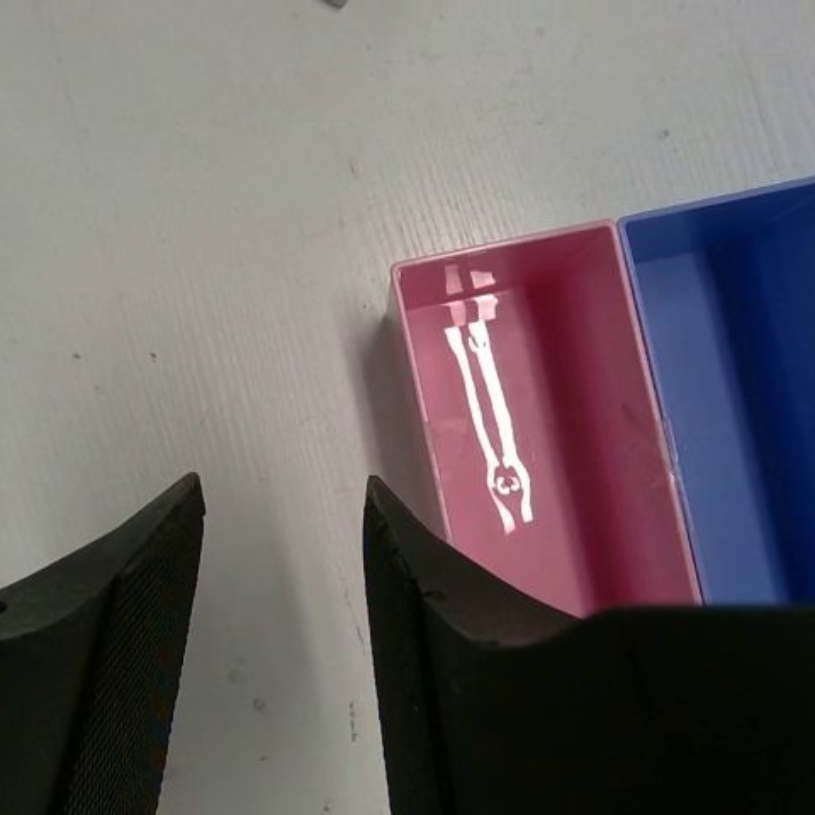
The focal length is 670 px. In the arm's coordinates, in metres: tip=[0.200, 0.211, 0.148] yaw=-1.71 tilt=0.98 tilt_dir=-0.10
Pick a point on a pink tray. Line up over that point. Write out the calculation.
Pink tray: pixel (525, 352)
Where the gripper would land: (315, 485)
Offset right in the picture ≈ 0.088 m
Offset up in the picture ≈ 0.056 m
Picture right, in the arm's axes = (cos(yaw), sin(yaw)) = (cos(-1.71), sin(-1.71)) = (-0.139, -0.990)
Picture up, in the arm's axes = (-sin(yaw), cos(yaw)) = (0.990, -0.139)
Move = offset right × picture right + offset up × picture up = 0.088 × (-0.139, -0.990) + 0.056 × (0.990, -0.139) = (0.043, -0.095) m
New position = tip + move = (0.200, 0.211) + (0.043, -0.095) = (0.243, 0.116) m
Length of the move = √(0.043² + (-0.095)²) = 0.104 m
Lined up before moving (within 0.02 m)? 0.104 ≥ 0.02, so no
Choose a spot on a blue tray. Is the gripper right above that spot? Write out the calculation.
Blue tray: pixel (741, 275)
Where the gripper would land: (315, 485)
Offset right in the picture ≈ 0.173 m
Offset up in the picture ≈ 0.085 m
Picture right, in the arm's axes = (cos(yaw), sin(yaw)) = (cos(-1.71), sin(-1.71)) = (-0.139, -0.990)
Picture up, in the arm's axes = (-sin(yaw), cos(yaw)) = (0.990, -0.139)
Move = offset right × picture right + offset up × picture up = 0.173 × (-0.139, -0.990) + 0.085 × (0.990, -0.139) = (0.060, -0.183) m
New position = tip + move = (0.200, 0.211) + (0.060, -0.183) = (0.260, 0.028) m
Length of the move = √(0.060² + (-0.183)²) = 0.193 m
Lined up (within 0.02 m)? 0.193 ≥ 0.02, so no
